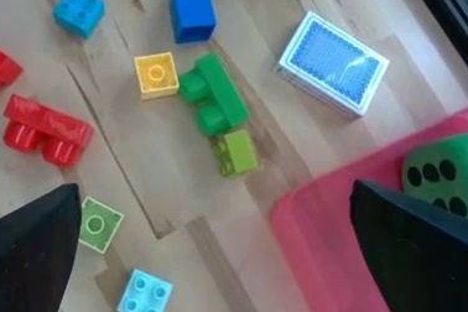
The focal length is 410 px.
Operator: What is the separation between the fingertips and the long green block at (x=207, y=89)? Write numbers in words.
Robot: twenty-four centimetres
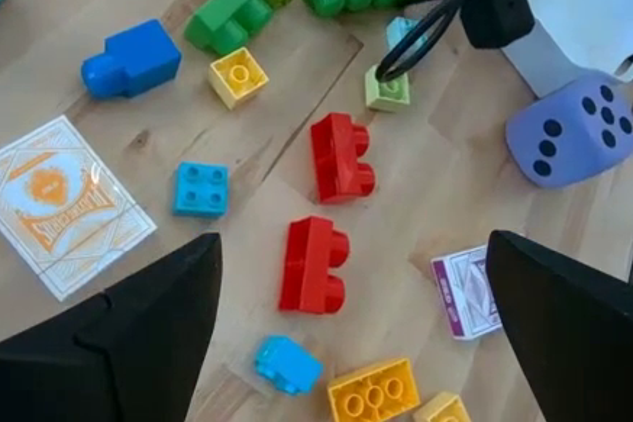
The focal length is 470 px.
Operator: What is the separation between the fingertips and the yellow block at (x=374, y=393)? Write numbers in words.
Robot: twenty-five centimetres
